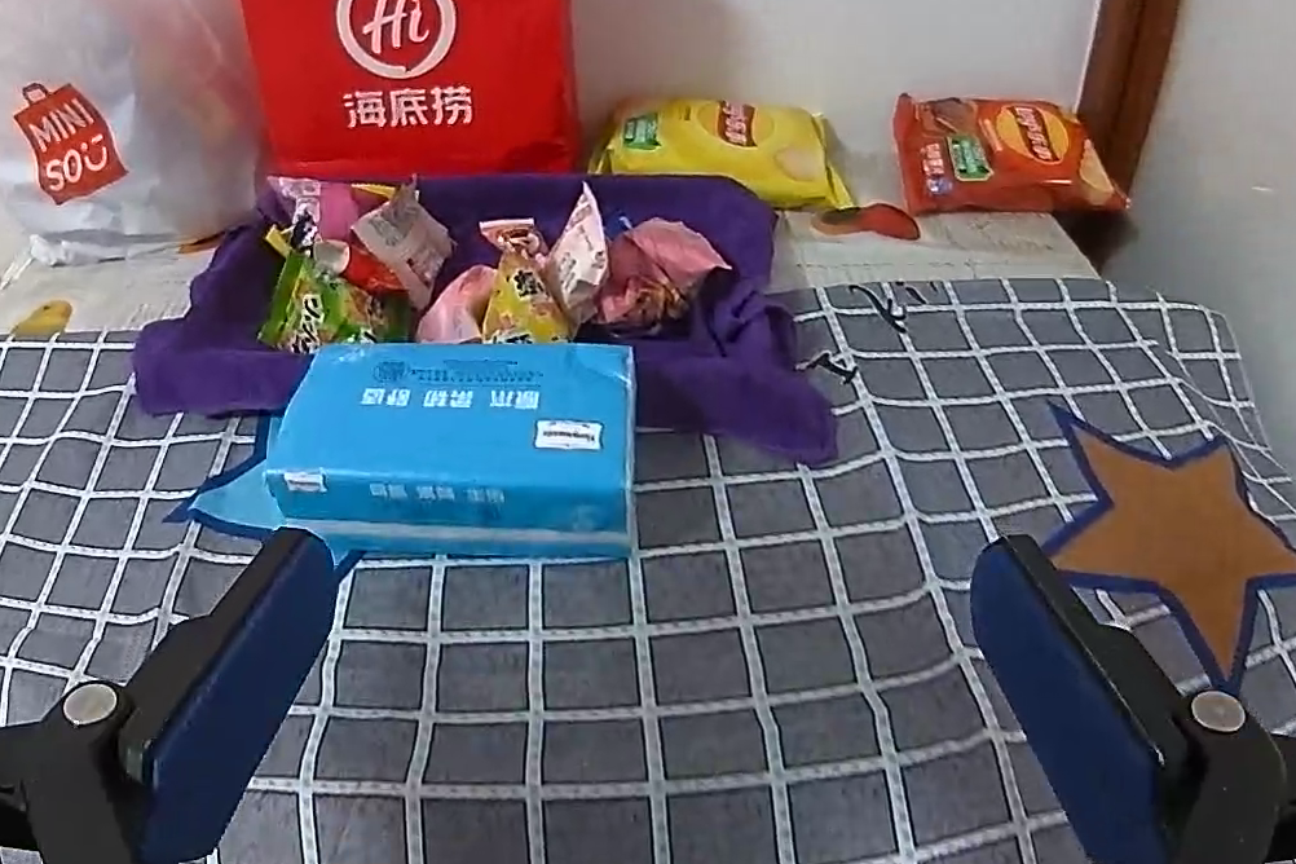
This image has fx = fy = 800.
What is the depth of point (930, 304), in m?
0.47
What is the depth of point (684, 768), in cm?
25.0
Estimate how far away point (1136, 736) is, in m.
0.06
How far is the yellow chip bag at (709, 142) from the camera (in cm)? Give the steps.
True size ≈ 16.8 cm
Opposite edges: (611, 123), (833, 167)
Size in the image = √((833 - 611)² + (167 - 123)²) = 226 px
Depth = focal length · true size / size in the image = 800 · 16.8 / 226 = 59.5 cm
